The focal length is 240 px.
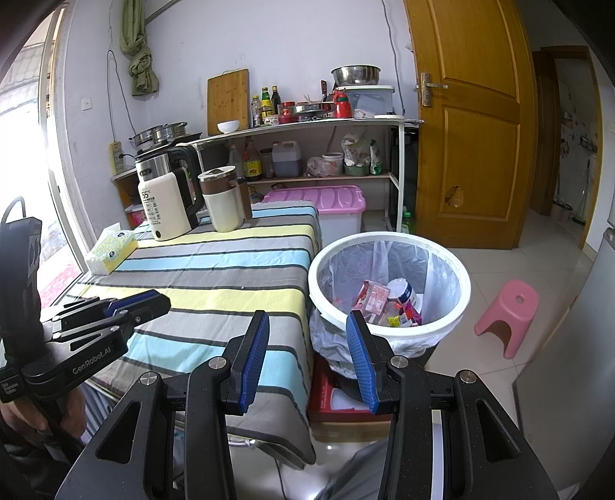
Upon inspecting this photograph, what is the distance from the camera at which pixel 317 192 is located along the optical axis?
126.4 centimetres

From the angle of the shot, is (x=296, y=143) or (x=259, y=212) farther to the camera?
(x=296, y=143)

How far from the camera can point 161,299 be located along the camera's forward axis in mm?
174

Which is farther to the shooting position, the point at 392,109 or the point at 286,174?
the point at 286,174

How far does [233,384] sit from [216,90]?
1.71 meters

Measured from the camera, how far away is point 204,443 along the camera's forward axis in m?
0.04

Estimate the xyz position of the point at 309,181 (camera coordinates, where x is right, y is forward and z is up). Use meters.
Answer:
(0.028, 1.382, 0.468)

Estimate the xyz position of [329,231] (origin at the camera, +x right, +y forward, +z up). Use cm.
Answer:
(11.6, 111.0, 12.7)

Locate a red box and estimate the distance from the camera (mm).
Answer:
(338, 397), 416 mm

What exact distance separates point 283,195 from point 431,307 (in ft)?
3.53

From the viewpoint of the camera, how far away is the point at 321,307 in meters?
0.29

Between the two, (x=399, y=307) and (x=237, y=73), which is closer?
(x=399, y=307)

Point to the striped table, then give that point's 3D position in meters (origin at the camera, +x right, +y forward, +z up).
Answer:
(215, 269), at (-0.156, 0.390, -0.019)

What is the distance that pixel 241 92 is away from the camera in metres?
1.19

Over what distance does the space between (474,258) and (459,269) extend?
1.13 metres

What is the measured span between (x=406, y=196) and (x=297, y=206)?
88.9 centimetres

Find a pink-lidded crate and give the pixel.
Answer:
[319, 199]

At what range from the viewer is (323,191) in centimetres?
126.5

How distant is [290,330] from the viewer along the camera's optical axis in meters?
0.27

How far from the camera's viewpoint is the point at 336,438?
48.4 centimetres

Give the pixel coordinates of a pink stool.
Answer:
(507, 312)

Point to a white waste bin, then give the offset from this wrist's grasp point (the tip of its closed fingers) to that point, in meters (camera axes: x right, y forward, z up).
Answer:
[387,234], offset (0.152, 0.291, 0.081)
